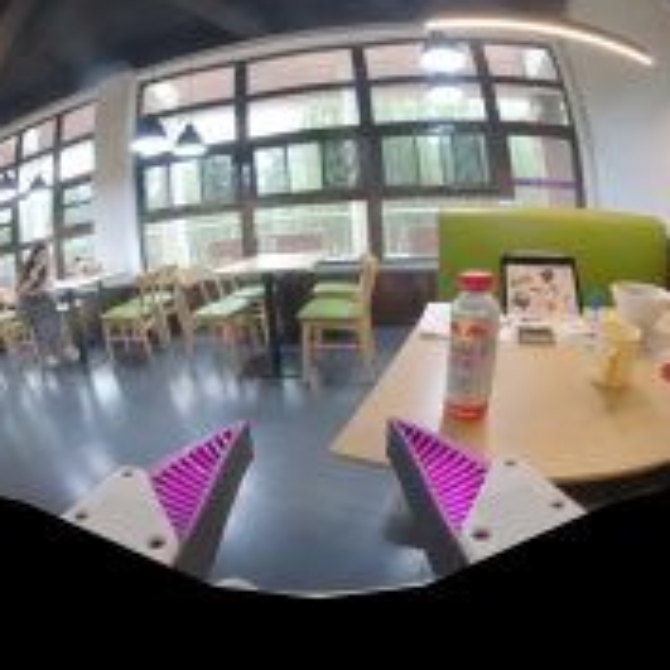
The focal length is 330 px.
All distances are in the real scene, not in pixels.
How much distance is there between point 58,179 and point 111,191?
1297 mm

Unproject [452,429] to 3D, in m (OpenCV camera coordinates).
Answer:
(0.140, 0.115, 0.367)

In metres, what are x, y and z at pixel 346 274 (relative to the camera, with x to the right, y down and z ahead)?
(0.103, -0.533, 2.899)

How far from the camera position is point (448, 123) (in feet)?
8.23

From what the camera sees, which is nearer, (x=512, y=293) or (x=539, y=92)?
(x=512, y=293)

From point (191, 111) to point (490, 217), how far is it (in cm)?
330.3

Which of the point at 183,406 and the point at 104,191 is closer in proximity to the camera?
the point at 183,406

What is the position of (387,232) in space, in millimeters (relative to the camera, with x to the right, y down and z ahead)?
(510, -958, 3004)

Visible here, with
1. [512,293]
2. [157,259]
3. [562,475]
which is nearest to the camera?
[562,475]

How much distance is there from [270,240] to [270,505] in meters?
2.58

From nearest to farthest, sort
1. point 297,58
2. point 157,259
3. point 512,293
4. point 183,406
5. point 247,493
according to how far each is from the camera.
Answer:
1. point 512,293
2. point 247,493
3. point 183,406
4. point 297,58
5. point 157,259

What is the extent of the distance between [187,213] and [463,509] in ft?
12.21

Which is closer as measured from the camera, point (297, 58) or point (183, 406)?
point (183, 406)

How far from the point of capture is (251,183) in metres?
2.98

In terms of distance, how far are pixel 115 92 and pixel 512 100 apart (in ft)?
14.36

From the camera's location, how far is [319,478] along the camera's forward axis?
139.7cm

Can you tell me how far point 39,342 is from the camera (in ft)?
6.69

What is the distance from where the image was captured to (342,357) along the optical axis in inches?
103.90

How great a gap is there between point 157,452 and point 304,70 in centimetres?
346.5

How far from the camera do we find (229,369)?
247.0 centimetres

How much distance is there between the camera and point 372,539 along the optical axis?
105.5 cm

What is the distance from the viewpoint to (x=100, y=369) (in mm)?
2384

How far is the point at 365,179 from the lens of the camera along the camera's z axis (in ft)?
9.28
